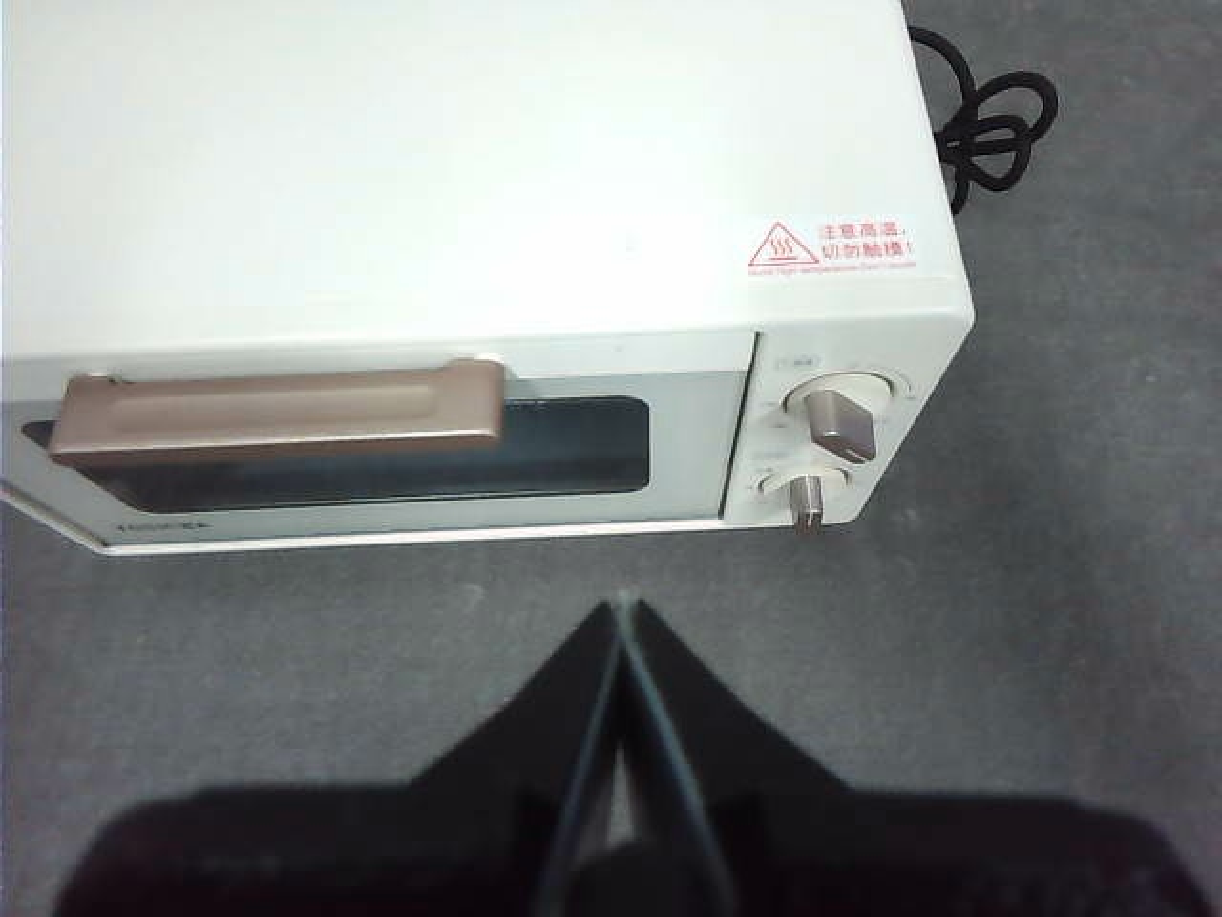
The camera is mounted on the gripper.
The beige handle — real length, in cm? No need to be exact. Looks like 13cm.
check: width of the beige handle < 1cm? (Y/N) N
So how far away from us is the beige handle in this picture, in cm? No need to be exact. It's 26cm away.
